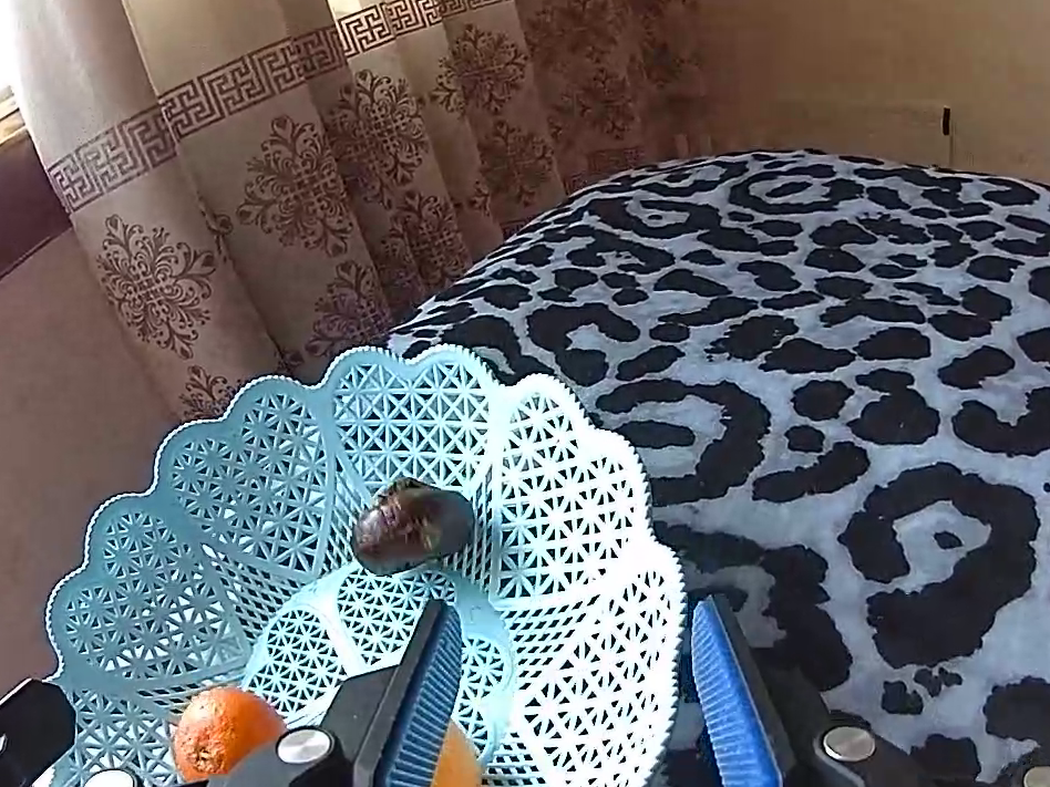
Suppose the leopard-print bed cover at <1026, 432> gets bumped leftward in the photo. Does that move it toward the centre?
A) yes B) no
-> A
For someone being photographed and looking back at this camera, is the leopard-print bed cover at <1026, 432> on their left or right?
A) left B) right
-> A
